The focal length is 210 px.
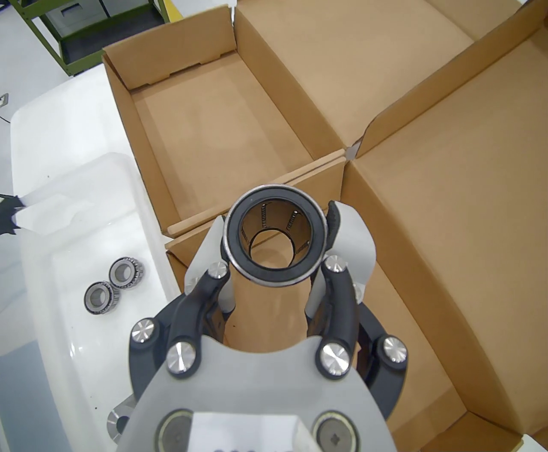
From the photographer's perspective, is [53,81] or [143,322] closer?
[143,322]

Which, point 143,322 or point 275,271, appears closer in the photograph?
point 143,322

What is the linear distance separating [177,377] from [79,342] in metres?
0.288

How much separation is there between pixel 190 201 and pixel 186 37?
0.870 ft

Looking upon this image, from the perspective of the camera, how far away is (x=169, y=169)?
0.288 m

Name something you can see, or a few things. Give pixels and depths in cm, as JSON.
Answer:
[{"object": "linear bearing", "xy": [256, 274], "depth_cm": 9.3}]

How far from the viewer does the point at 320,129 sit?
243 millimetres

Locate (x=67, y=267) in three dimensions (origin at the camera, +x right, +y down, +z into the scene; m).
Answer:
(-0.264, 0.069, 0.257)

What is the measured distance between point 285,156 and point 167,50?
25.5 centimetres

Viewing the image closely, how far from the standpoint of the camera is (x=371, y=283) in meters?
0.237

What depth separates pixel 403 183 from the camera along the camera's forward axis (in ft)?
0.620

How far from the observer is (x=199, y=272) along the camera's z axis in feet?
0.296

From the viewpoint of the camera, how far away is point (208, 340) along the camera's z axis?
0.063m

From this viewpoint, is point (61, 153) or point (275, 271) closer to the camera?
point (275, 271)

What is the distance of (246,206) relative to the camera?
10.0cm

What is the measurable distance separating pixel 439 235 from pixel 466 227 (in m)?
0.022

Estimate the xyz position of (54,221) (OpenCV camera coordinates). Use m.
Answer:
(-0.303, 0.010, 0.276)

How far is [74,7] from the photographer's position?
0.997m
